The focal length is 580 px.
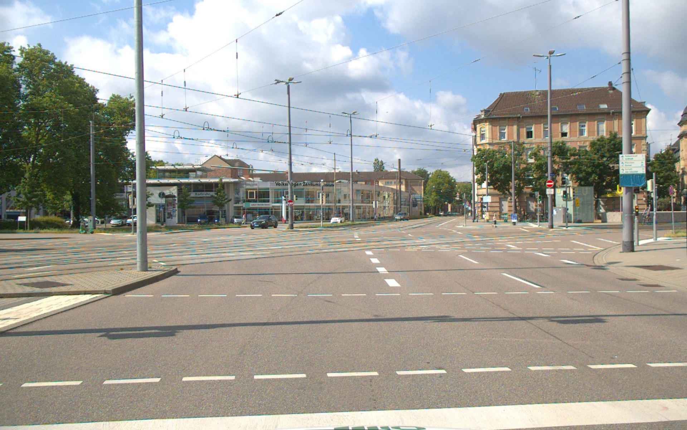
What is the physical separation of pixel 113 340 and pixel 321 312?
3.41 m

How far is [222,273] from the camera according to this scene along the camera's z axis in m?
15.3

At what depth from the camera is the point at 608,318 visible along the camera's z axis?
9.06 meters

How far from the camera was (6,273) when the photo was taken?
15.9 metres

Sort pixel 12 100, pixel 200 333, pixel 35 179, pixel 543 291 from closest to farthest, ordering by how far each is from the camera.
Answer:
1. pixel 200 333
2. pixel 543 291
3. pixel 12 100
4. pixel 35 179

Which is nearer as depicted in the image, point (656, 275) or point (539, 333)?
point (539, 333)

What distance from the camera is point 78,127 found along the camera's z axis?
6547cm

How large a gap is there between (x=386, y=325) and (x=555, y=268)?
36.0 feet

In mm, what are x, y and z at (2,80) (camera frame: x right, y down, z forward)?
(-32732, -11833, 54600)

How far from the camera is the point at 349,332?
25.5ft

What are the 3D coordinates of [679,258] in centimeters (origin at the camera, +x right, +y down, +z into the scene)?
(1107, 149, 1938)

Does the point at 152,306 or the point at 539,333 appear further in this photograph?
the point at 152,306

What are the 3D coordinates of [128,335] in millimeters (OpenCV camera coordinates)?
(-2850, 1525, 7459)

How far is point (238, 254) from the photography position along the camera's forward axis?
72.0 feet

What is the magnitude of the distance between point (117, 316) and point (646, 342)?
752 cm

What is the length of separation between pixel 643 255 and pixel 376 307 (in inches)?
601

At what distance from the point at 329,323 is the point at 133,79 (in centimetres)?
1235

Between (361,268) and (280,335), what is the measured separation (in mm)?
9610

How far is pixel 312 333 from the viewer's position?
305 inches

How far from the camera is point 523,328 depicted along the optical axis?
8.15 meters

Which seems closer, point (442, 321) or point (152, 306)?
point (442, 321)

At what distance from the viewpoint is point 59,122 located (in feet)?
217

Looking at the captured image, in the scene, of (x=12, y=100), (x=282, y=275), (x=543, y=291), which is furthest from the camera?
(x=12, y=100)
